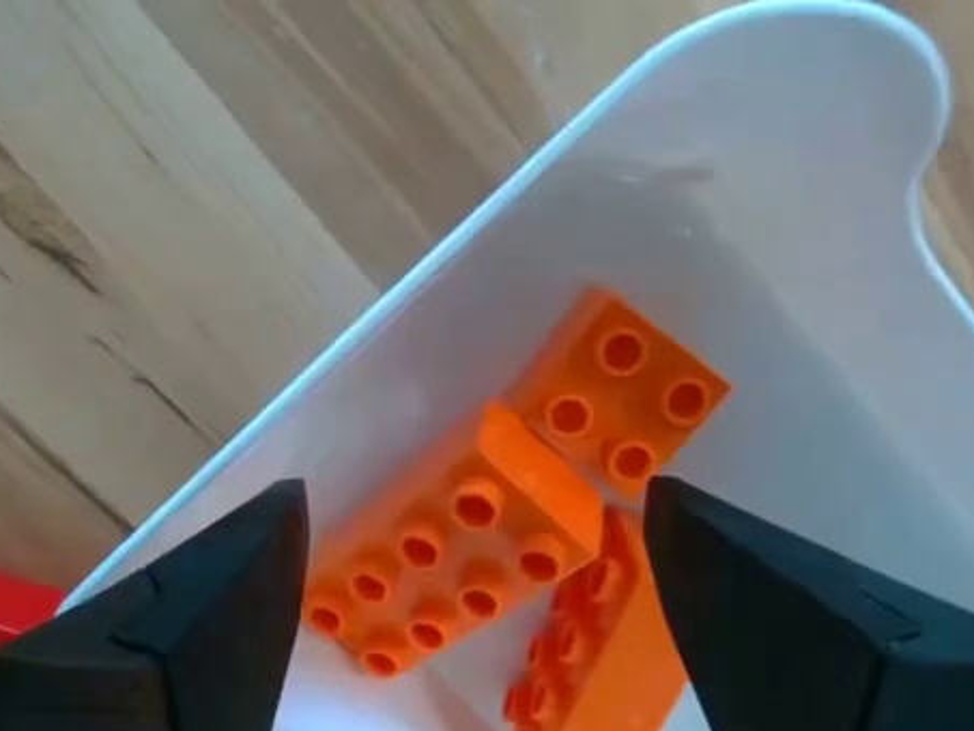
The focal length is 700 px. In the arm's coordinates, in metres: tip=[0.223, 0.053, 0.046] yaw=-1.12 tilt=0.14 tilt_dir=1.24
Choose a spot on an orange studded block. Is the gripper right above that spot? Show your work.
Orange studded block: at (616, 394)
Where the gripper would land: (485, 471)
Error right in the picture: about 0.025 m
Error up in the picture: about 0.011 m
Picture right, in the arm's axes = (cos(yaw), sin(yaw)) = (cos(-1.12), sin(-1.12)) = (0.436, -0.900)
Picture up, in the arm's axes = (-sin(yaw), cos(yaw)) = (0.900, 0.436)
Move = error right * picture right + error up * picture up = 0.025 * (0.436, -0.900) + 0.011 * (0.900, 0.436) = (0.021, -0.018) m
Target = tip + move = (0.223, 0.053) + (0.021, -0.018) = (0.244, 0.035) m
Length of the move = sqrt(0.021^2 + (-0.018)^2) = 0.028 m
Lined up (within 0.02 m)? 0.028 >= 0.02, so no
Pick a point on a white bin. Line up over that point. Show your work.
White bin: at (717, 196)
Where the gripper would land: (485, 471)
Error right in the picture: about 0.049 m
Error up in the picture: about 0.048 m
Picture right, in the arm's axes = (cos(yaw), sin(yaw)) = (cos(-1.12), sin(-1.12)) = (0.436, -0.900)
Picture up, in the arm's axes = (-sin(yaw), cos(yaw)) = (0.900, 0.436)
Move = error right * picture right + error up * picture up = 0.049 * (0.436, -0.900) + 0.048 * (0.900, 0.436) = (0.065, -0.023) m
Target = tip + move = (0.223, 0.053) + (0.065, -0.023) = (0.288, 0.030) m
Length of the move = sqrt(0.065^2 + (-0.023)^2) = 0.069 m
Lined up before moving (within 0.02 m)? 0.069 >= 0.02, so no
